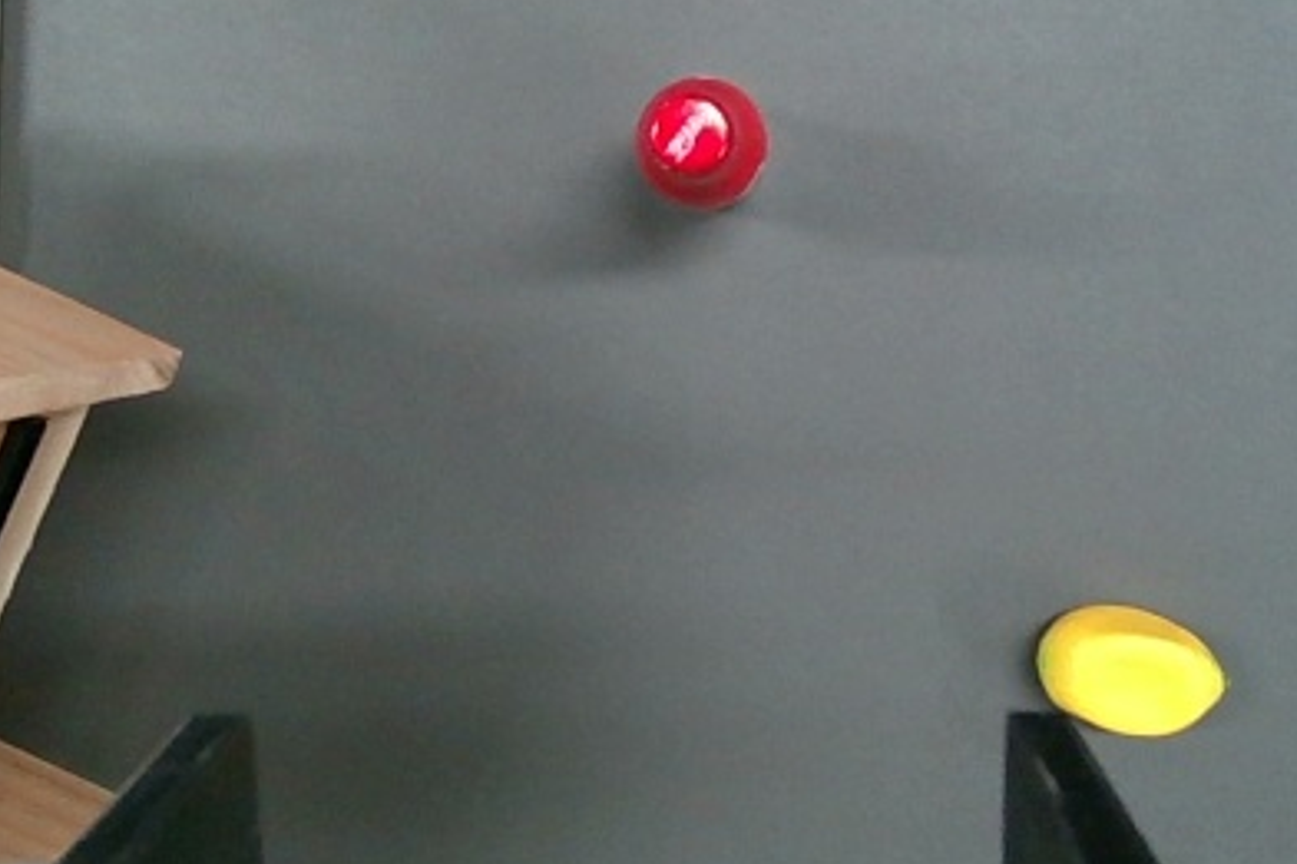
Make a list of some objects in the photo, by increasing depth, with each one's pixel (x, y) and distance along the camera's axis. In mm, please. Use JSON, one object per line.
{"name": "red ball", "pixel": [703, 140], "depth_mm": 448}
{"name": "yellow round object", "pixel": [1123, 670], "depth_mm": 596}

